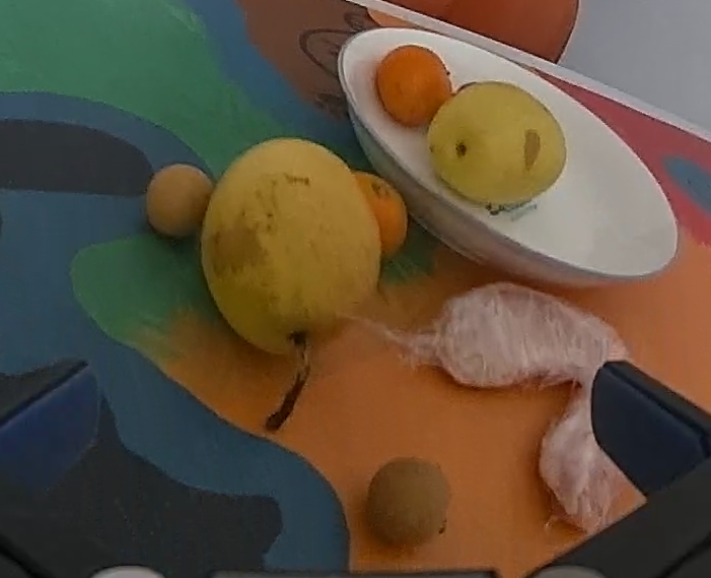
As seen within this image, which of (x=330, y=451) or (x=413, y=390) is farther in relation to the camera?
(x=413, y=390)

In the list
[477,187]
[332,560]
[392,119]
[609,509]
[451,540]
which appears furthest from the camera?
[392,119]

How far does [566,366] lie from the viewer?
0.301m

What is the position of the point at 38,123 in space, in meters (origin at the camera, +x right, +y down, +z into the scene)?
(-0.133, -0.066, 0.291)

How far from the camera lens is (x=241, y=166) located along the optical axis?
0.811ft

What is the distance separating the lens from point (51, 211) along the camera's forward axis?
0.857 ft

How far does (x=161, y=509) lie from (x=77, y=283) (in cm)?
8.6

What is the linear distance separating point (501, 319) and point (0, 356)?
0.186m

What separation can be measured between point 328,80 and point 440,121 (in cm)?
10.3

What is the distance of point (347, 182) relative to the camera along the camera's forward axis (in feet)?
0.825

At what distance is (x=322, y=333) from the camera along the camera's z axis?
0.771ft

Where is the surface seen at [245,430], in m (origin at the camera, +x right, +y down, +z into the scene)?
(-0.034, 0.045, 0.235)

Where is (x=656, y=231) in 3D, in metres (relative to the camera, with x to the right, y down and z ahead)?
(0.163, -0.028, 0.385)

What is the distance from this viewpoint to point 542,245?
379 millimetres

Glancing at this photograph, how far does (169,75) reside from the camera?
359mm

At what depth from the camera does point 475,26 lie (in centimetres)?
77.7

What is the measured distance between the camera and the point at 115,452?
8.21 inches

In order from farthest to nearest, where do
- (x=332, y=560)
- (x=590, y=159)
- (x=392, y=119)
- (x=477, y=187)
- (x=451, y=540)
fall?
1. (x=590, y=159)
2. (x=392, y=119)
3. (x=477, y=187)
4. (x=451, y=540)
5. (x=332, y=560)

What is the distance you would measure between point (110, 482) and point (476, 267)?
205 millimetres

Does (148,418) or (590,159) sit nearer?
(148,418)

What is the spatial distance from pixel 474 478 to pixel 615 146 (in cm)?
26.1

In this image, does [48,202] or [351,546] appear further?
[48,202]

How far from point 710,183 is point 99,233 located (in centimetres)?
51.3
